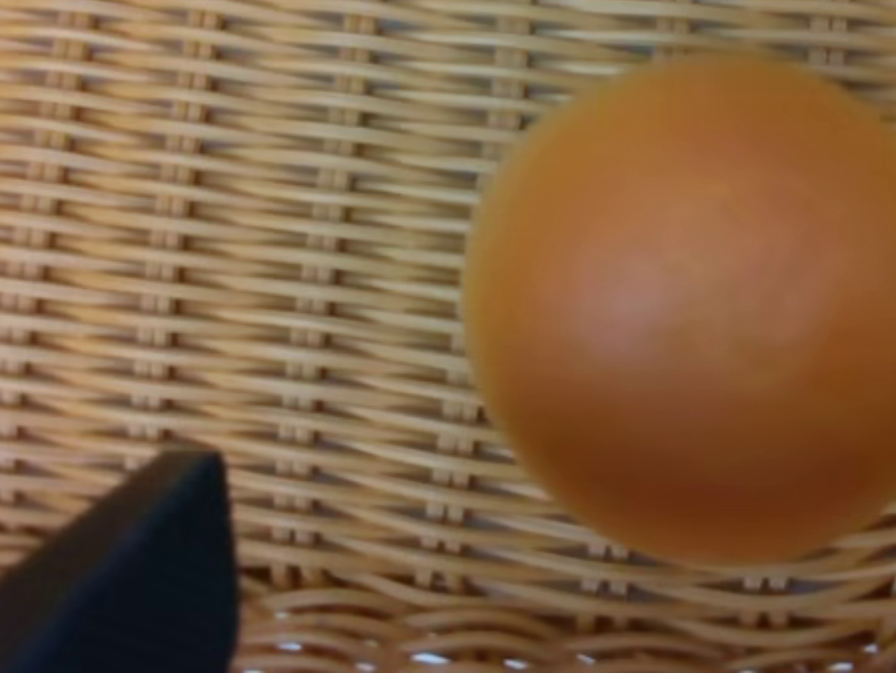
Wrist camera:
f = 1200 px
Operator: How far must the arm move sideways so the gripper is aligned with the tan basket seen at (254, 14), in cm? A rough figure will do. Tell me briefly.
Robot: For the tan basket seen at (254, 14): 6 cm left.
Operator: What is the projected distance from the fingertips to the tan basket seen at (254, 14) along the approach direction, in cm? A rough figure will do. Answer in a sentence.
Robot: That'd be 9 cm.
